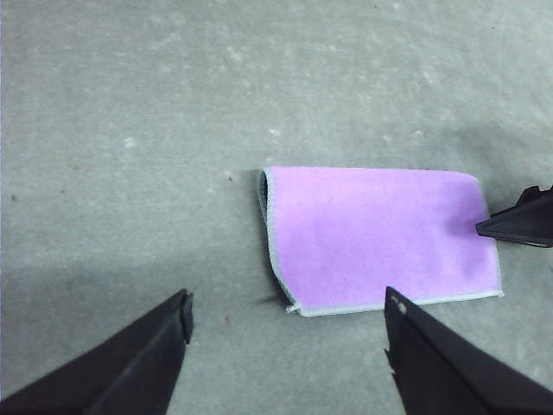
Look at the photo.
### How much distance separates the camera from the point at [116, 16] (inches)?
13.9

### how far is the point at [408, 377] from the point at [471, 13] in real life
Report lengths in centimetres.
67.1

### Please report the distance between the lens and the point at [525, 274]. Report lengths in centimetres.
41.2

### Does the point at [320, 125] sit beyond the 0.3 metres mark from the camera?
yes

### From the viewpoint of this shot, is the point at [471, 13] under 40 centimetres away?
no

